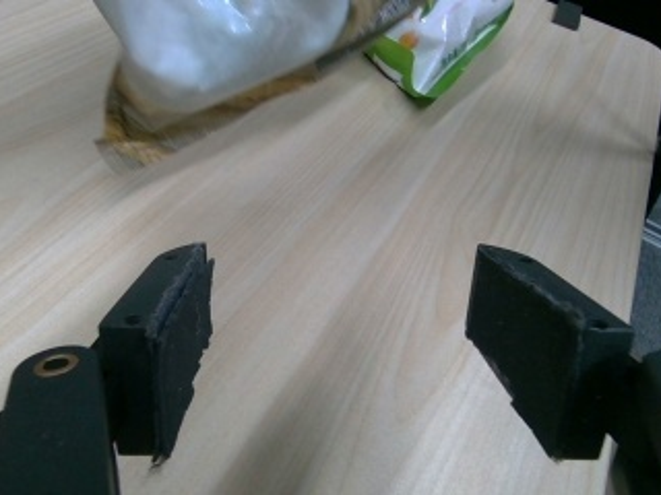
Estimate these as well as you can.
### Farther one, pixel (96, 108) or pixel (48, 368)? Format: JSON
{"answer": "pixel (96, 108)"}

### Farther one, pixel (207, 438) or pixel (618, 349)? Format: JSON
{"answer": "pixel (207, 438)"}

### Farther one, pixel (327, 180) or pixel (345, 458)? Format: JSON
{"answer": "pixel (327, 180)"}

